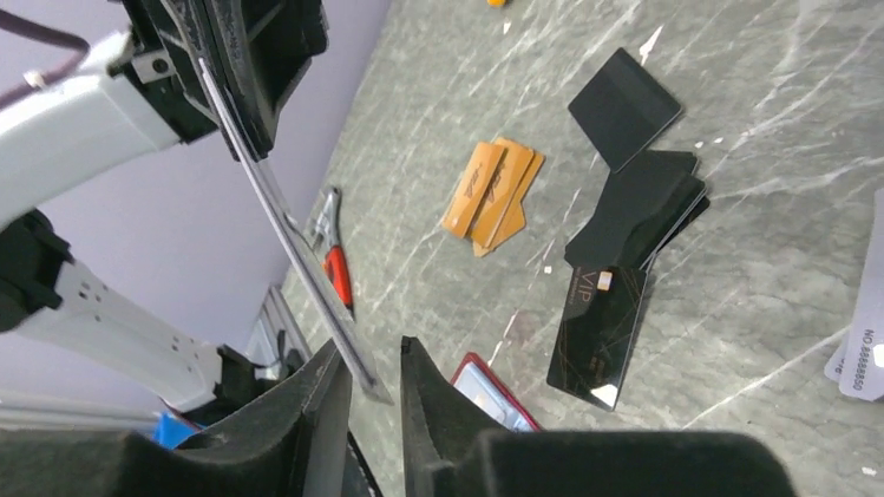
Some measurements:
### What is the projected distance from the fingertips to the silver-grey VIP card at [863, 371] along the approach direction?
~23 mm.

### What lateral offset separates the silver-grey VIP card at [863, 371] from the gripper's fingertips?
Right: 195 mm.

